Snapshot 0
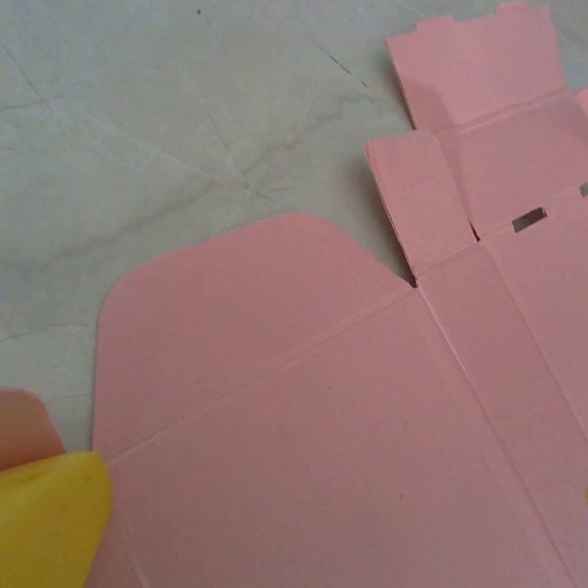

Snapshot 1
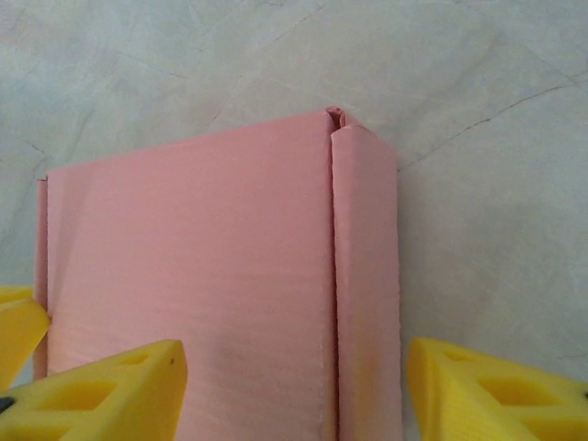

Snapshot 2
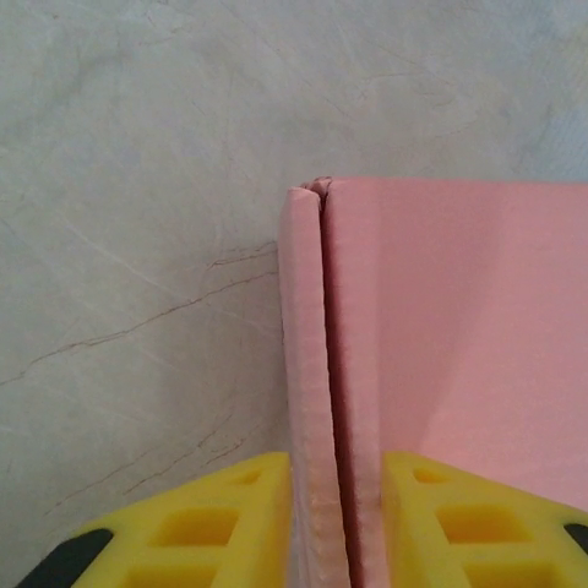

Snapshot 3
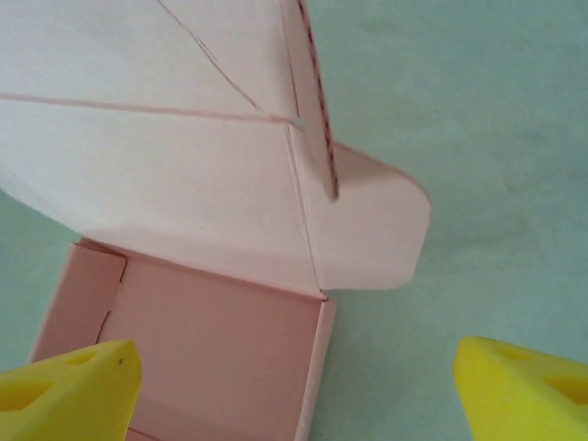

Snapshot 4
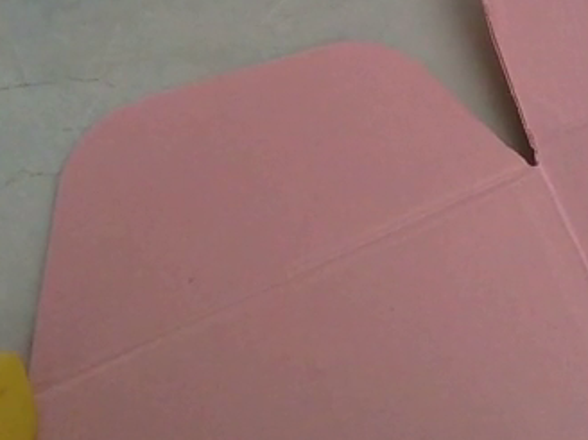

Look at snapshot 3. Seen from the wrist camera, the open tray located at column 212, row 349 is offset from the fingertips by 2in left.
